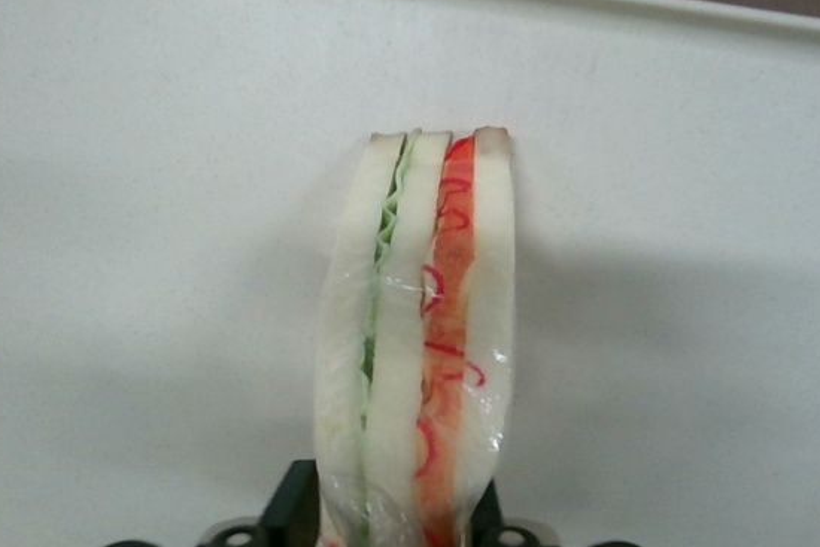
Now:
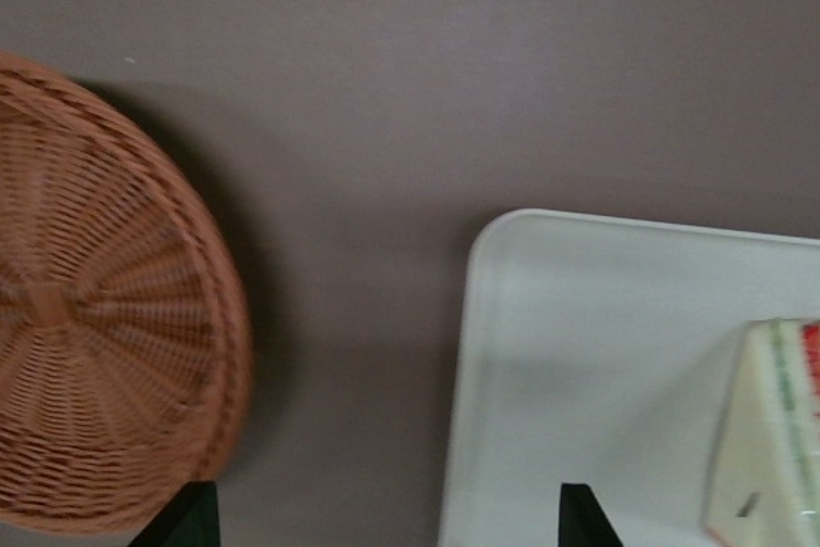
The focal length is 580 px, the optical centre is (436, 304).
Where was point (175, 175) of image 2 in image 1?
out of view
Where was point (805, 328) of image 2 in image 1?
[454, 144]
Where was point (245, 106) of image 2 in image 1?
out of view
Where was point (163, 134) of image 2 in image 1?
out of view
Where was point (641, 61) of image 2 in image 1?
out of view
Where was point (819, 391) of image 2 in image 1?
[441, 233]
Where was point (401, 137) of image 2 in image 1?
out of view
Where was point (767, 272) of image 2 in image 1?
[386, 41]
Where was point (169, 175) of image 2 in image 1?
out of view
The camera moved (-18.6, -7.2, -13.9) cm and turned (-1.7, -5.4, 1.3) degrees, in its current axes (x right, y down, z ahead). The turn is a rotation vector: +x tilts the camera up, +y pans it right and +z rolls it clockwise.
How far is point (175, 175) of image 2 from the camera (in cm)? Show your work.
In image 1: out of view, so can't triangulate
Depth by eye ~ 28.7 cm
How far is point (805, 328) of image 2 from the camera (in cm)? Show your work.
In image 1: (454, 144)
Lens distortion: small
With the camera's turn undone = (454, 144) rotated by (1.7, 5.4, -1.3) degrees = (506, 123)
Parallax in x = 506 - 805 = -299 px
Pixels from centre = 506 - 436 = 70 px
Depth = (focal length * move right - pixels from centre * move ahead) / parallax = (580 * (-18.6) - 70 * (-13.9)) / (-299) = (-10788 - (-973)) / (-299) = -9815 / (-299) = 32.8 cm
